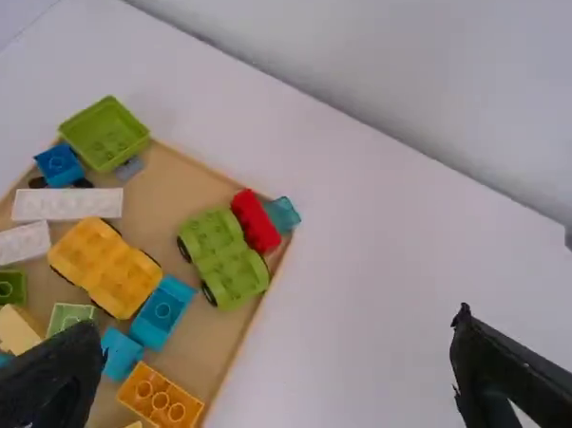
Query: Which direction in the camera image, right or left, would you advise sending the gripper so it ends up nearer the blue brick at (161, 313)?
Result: left
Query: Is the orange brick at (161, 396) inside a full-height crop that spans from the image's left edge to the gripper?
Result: yes
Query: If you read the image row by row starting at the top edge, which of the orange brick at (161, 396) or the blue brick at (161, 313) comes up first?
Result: the blue brick
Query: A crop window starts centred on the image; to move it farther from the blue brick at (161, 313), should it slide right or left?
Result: right
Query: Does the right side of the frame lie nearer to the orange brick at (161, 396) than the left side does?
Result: no
